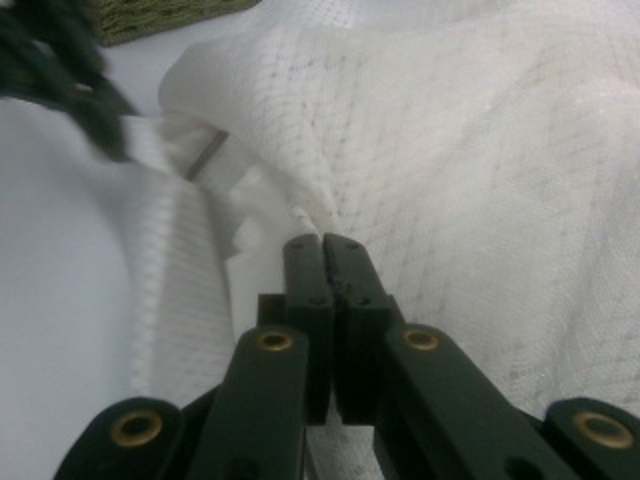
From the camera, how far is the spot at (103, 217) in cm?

23.2

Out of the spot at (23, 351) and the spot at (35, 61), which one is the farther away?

spot at (23, 351)

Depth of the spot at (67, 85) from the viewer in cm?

17.7

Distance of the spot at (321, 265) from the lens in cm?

9.5

